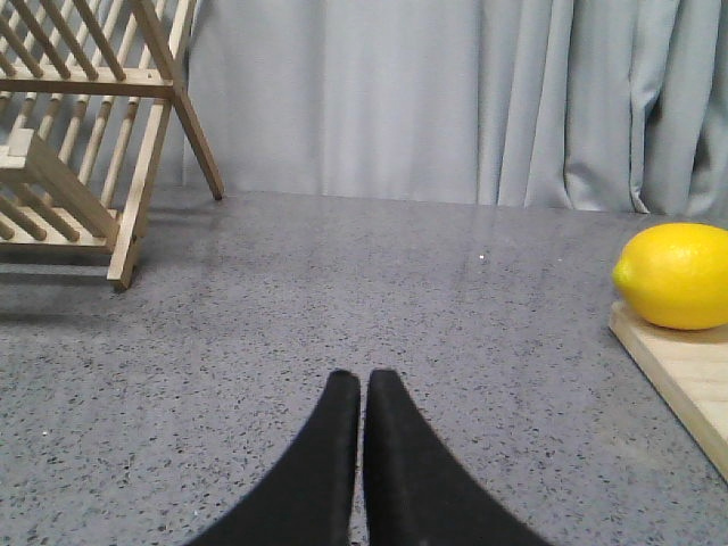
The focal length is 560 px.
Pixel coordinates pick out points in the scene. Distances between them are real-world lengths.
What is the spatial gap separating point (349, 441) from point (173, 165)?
0.682 m

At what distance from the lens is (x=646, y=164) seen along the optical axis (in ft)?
2.207

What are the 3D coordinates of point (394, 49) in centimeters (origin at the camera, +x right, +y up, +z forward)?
(3.4, 23.5, 66.0)

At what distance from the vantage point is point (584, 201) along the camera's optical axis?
0.701 meters

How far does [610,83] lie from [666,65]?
0.060 m

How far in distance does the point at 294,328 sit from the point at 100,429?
0.435 feet

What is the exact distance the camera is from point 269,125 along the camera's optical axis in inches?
27.05

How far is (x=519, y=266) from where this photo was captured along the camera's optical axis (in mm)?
495

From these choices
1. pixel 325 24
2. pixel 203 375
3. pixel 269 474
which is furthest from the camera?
pixel 325 24

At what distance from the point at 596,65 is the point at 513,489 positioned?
1.755 ft

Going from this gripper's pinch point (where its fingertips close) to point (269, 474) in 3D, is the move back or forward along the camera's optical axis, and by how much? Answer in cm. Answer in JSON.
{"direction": "back", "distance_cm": 4.1}

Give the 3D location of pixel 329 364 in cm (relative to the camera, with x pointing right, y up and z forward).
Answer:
(-2.1, -6.7, 32.8)

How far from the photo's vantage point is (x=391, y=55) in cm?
66.3

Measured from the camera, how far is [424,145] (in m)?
0.685

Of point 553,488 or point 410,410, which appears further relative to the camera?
point 553,488

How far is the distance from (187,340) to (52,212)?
128 mm

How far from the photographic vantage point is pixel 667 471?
0.833ft

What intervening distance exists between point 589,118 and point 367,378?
1.623 feet

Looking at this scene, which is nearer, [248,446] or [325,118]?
[248,446]

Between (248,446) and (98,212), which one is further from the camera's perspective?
(98,212)

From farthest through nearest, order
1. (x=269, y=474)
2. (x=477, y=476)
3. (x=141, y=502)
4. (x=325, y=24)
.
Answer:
1. (x=325, y=24)
2. (x=477, y=476)
3. (x=141, y=502)
4. (x=269, y=474)

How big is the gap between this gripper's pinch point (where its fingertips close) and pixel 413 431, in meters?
0.030

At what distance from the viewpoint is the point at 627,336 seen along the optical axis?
35.0 cm

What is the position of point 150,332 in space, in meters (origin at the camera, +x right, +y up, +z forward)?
(-0.135, -0.053, 0.357)

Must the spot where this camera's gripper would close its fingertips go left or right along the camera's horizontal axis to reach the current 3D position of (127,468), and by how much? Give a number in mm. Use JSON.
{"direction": "left", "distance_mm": 101}

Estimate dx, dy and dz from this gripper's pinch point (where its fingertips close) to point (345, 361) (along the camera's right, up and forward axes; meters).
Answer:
(-0.011, -0.033, 0.217)

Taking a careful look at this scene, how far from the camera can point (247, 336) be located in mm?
357
